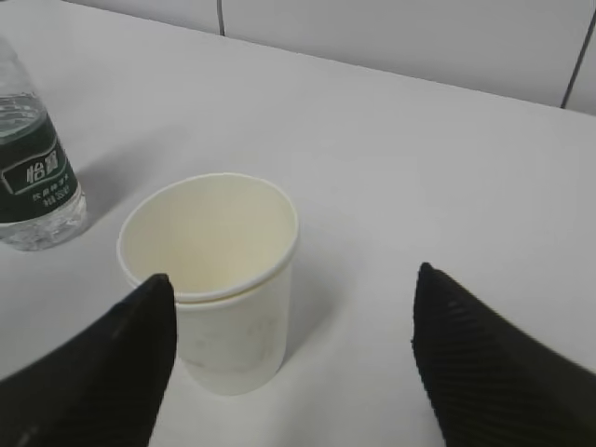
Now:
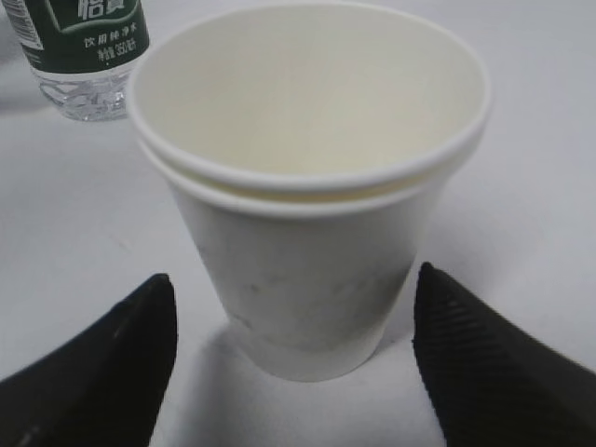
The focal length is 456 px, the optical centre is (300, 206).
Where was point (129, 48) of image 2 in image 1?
[66, 192]
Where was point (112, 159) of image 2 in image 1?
[68, 277]
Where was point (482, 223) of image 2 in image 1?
[334, 266]
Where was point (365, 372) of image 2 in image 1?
[277, 377]
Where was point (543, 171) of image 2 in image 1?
[367, 222]
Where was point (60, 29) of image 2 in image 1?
[14, 192]
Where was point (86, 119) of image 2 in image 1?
[36, 249]
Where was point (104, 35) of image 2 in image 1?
[47, 189]
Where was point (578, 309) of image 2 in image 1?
[391, 308]
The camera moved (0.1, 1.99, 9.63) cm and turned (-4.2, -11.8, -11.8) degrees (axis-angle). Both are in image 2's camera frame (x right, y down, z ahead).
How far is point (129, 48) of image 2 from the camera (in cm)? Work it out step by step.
Same point in image 1: (66, 192)
Lens distortion: small
Corrected for the turn = (66, 192) rotated by (4.2, 11.8, 11.8) degrees = (183, 126)
Shift in y = 126 - 48 = 78 px
Pixels from centre = 126 - 206 = -80 px
Depth = (focal length · move down - pixels from centre · move ahead) / shift = (456 · 1.99 - (-80) · 9.63) / 78 = (907.44 - (-770.4)) / 78 = 1677.84 / 78 = 21.5 cm
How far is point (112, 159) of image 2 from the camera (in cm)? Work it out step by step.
Same point in image 1: (68, 277)
Lens distortion: small
Corrected for the turn = (68, 277) rotated by (4.2, 11.8, 11.8) degrees = (171, 203)
Shift in x = 171 - 112 = 59 px
Pixels from centre = 171 - 300 = -129 px
Depth = (focal length · move right - pixels from centre · move ahead) / shift = (456 · 0.1 - (-129) · 9.63) / 59 = (45.6 - (-1242.27)) / 59 = 1287.87 / 59 = 21.8 cm
